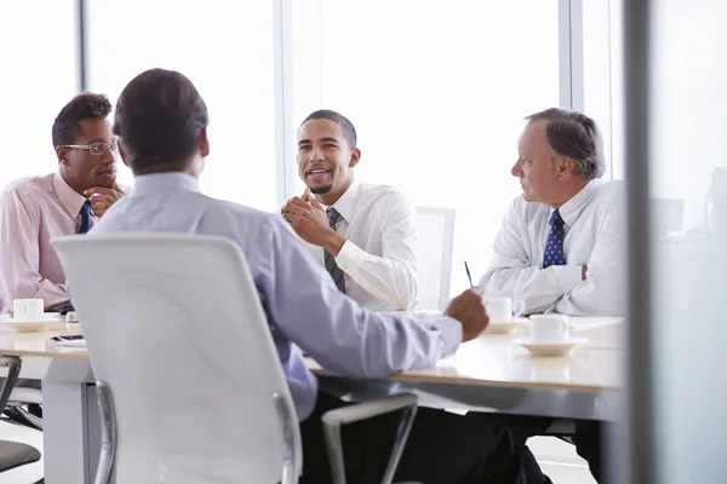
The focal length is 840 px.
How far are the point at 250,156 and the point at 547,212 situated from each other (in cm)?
279

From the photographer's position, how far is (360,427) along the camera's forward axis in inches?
65.9

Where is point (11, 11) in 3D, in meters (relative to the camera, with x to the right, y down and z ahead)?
(-2.26, -1.48, 5.38)

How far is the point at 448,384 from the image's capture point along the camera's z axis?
57.4 inches

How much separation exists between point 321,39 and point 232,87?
69 centimetres

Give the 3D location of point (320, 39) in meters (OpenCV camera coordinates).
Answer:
(-0.27, -1.28, 5.27)

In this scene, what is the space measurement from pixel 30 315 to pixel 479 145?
2.99m

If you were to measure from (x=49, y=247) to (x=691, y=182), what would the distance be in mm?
2926

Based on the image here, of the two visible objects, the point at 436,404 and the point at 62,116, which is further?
the point at 62,116

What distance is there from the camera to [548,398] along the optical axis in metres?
1.35

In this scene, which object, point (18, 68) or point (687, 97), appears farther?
point (18, 68)

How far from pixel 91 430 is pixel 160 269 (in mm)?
933

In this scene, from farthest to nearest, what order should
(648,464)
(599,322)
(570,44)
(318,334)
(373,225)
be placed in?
(570,44), (373,225), (599,322), (318,334), (648,464)

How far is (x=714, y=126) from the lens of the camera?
71 cm

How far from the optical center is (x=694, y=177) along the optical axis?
68cm

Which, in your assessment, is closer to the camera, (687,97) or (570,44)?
(687,97)

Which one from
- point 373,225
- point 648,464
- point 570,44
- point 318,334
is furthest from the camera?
point 570,44

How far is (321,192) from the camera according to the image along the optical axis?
335 centimetres

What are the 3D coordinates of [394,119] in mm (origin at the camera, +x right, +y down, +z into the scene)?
(188, -747, 5090)

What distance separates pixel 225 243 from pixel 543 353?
732 millimetres

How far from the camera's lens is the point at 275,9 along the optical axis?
530cm

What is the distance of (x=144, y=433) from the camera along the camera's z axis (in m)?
1.45

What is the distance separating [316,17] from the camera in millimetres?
5258
